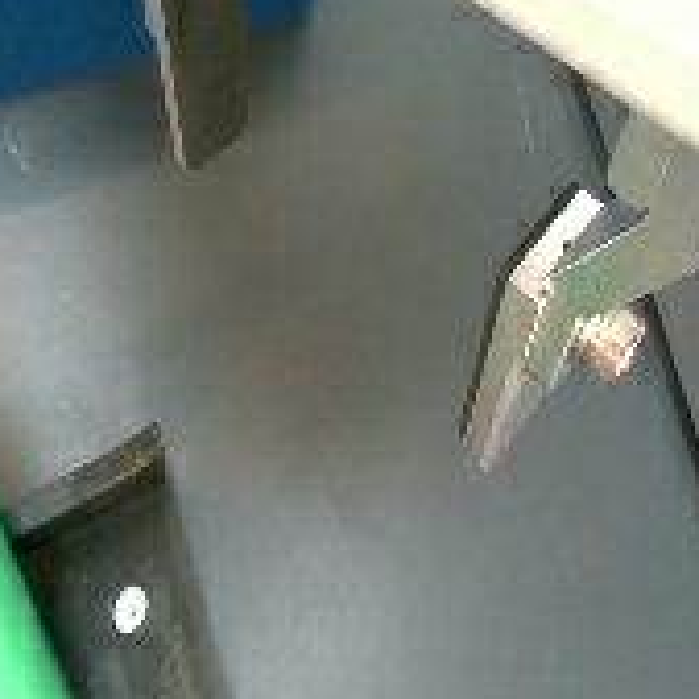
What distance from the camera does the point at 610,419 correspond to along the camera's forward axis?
0.906 ft

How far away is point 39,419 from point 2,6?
0.333 ft

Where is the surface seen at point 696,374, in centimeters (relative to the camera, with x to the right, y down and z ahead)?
(14.5, 0.8, 27.8)

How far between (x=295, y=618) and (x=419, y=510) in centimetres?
5.6

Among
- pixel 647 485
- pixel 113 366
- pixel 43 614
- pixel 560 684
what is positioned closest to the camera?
pixel 43 614

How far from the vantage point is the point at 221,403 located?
235mm

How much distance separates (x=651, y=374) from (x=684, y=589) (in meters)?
0.07

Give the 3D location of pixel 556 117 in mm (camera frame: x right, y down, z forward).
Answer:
(91, -77, 295)

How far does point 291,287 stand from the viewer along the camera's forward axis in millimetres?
250

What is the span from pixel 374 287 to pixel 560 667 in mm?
133

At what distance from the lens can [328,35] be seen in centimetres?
27.3

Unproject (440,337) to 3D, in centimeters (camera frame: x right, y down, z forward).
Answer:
(3.6, -0.4, 26.2)

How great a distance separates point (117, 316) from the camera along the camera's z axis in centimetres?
23.0

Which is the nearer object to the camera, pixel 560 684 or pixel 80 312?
pixel 80 312

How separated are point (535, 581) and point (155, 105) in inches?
8.01

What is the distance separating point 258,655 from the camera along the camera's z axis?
223mm

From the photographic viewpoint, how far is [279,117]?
26.1 cm

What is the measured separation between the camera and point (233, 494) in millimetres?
230

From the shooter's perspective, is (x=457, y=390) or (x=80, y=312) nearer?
(x=80, y=312)

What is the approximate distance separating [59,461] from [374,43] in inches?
7.04

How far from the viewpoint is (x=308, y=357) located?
9.71 inches

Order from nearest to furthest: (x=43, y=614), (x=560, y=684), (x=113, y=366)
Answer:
1. (x=43, y=614)
2. (x=113, y=366)
3. (x=560, y=684)
